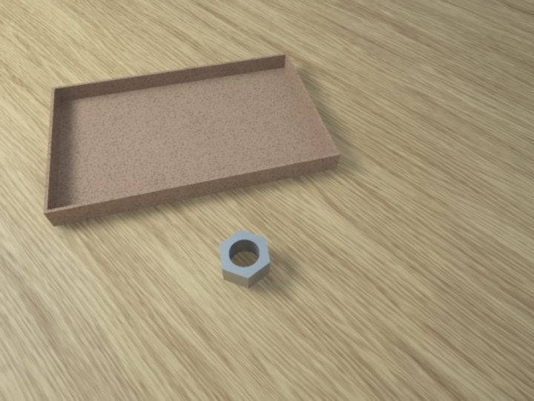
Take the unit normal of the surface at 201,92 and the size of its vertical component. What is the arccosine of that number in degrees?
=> 0 deg
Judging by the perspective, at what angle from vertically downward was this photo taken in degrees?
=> 36 deg
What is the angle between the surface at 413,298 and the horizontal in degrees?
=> 0 deg
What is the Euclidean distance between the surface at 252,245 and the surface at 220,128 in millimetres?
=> 129 millimeters
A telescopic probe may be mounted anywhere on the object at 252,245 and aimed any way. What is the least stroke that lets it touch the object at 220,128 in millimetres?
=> 48 millimeters
